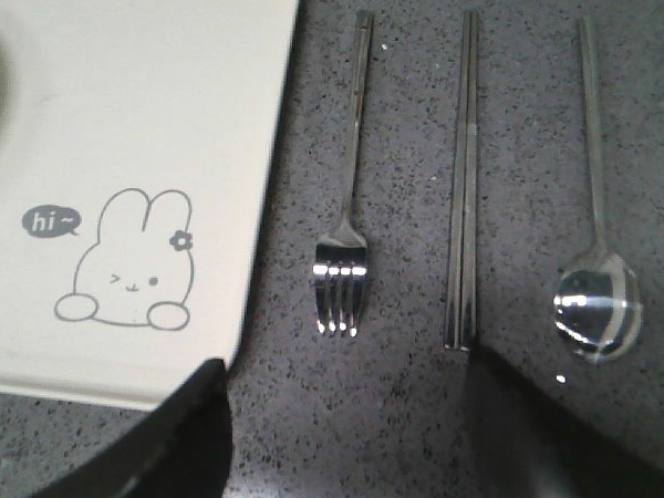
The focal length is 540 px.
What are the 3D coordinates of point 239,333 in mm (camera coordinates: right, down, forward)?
(-41, 38, 243)

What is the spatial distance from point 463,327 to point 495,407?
6.07 inches

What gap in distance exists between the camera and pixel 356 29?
30.7 cm

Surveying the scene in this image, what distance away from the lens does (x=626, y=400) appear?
23.2cm

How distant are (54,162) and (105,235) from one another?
2.18 inches

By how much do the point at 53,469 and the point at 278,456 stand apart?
10.1cm

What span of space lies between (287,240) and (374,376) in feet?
0.257

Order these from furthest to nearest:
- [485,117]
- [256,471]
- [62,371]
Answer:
[485,117], [62,371], [256,471]

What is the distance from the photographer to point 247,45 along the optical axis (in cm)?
31.1

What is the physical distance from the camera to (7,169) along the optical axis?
0.982ft

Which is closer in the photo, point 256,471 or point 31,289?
point 256,471

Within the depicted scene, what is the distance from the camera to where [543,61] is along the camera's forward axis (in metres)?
0.291

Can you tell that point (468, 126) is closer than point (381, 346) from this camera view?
No

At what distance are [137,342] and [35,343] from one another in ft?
0.165

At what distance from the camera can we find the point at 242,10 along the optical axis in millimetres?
320

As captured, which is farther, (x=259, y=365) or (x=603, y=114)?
(x=603, y=114)

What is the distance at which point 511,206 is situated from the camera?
0.265 metres

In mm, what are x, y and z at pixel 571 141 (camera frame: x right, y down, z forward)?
(120, -54, 273)

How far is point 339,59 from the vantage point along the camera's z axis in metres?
0.303

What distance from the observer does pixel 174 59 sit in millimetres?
313

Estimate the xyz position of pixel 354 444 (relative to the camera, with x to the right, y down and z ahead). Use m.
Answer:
(0.010, 0.084, 0.236)

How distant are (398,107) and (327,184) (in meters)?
0.058

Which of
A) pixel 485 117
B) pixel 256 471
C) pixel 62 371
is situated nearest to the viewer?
pixel 256 471
